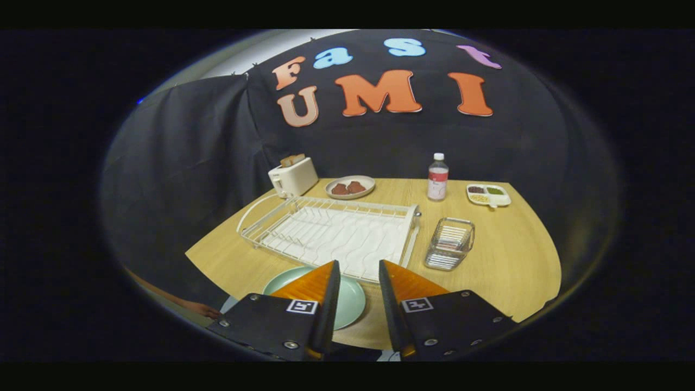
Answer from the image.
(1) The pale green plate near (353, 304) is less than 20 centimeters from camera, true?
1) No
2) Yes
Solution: 1)
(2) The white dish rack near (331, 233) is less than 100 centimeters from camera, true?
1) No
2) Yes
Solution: 2)
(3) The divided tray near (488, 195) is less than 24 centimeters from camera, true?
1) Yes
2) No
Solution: 2)
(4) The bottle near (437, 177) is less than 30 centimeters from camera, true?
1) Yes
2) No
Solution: 2)
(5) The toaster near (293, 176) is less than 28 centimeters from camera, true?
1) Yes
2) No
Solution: 2)
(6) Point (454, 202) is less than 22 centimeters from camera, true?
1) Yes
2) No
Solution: 2)
